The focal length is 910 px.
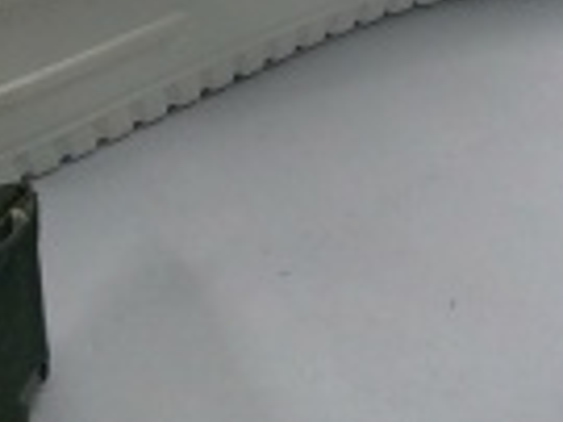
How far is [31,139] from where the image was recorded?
0.114 m

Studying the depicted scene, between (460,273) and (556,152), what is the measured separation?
0.024m

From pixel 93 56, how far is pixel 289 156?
0.030 m

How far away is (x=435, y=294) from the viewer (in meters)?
0.109

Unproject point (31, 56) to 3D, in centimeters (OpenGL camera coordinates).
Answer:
(-2.9, 1.8, -10.4)

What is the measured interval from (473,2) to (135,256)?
0.217 ft

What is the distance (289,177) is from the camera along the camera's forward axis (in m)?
0.120

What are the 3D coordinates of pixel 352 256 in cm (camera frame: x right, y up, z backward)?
(0.9, -0.6, -11.3)

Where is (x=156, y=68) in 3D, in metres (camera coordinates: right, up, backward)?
(-0.016, 0.018, -0.116)

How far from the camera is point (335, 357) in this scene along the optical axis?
0.105m

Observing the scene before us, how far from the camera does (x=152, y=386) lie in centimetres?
10.4

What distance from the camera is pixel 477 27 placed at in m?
0.136

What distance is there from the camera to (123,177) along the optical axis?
0.121 metres

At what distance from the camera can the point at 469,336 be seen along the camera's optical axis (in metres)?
0.106

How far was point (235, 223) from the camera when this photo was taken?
0.117m
